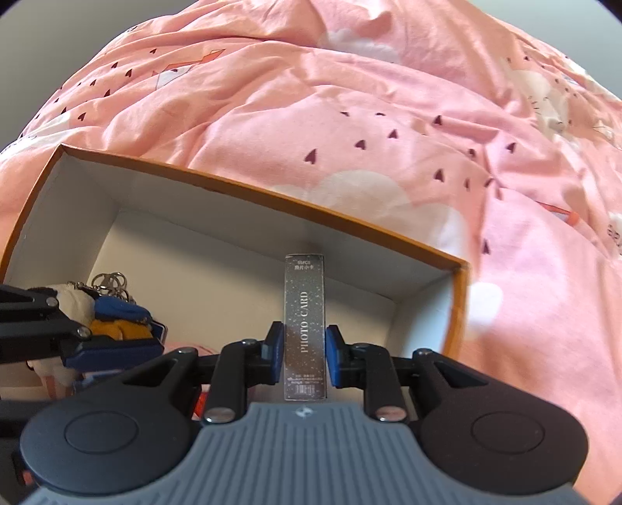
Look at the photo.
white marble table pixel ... Not in this picture.
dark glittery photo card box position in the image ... (x=304, y=310)
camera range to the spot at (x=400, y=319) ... 205 mm.
